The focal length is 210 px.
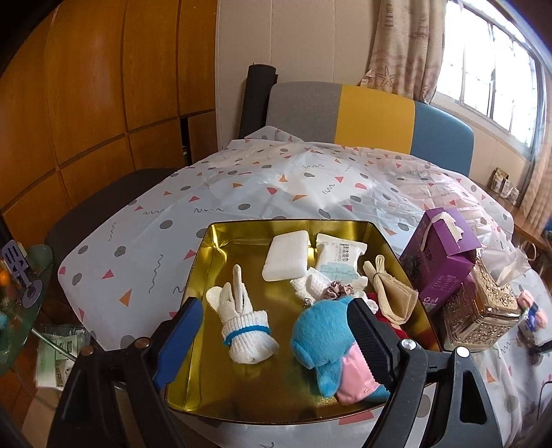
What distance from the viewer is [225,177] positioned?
22.54 inches

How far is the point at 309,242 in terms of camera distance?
358mm

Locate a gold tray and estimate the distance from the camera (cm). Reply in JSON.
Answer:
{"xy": [206, 248], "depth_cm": 30.8}

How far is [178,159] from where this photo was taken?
1120 millimetres

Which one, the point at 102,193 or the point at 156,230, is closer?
the point at 156,230

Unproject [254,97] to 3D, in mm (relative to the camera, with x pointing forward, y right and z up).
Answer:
(1010, -111, 826)

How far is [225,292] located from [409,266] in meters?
0.27

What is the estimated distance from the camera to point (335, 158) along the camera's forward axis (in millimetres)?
651

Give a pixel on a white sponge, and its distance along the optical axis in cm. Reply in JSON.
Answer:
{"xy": [286, 255], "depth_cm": 29.3}

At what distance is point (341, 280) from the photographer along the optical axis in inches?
10.37

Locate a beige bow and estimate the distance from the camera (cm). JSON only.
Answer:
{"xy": [390, 293], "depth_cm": 23.4}

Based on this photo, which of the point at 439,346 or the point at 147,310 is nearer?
the point at 439,346

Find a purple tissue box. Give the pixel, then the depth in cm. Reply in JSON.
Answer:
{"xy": [438, 255], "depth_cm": 20.1}

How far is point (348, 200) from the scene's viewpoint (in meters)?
0.50

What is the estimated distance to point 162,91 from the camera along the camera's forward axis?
807 mm

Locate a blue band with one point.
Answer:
(247, 329)

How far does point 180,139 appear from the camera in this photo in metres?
1.08

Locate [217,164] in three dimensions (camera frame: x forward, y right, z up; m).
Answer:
(0.726, -0.210, 0.282)

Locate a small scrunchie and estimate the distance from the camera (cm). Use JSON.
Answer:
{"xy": [340, 289], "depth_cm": 23.4}

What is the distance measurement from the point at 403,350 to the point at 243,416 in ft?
0.60

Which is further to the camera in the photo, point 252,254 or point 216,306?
point 252,254

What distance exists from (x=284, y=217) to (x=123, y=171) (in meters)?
0.86

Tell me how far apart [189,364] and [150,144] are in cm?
109.1
